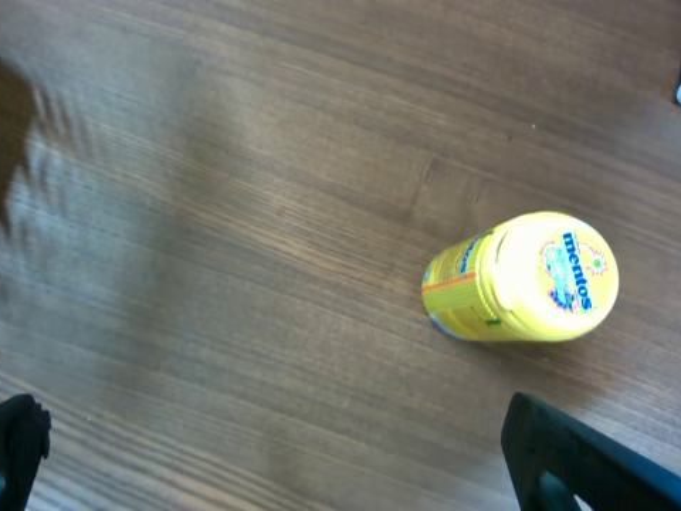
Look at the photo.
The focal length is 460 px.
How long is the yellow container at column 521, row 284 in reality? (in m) 0.092 meters.
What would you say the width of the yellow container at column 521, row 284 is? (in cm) 5.4 centimeters.
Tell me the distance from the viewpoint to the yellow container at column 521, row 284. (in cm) 18.9 centimeters.
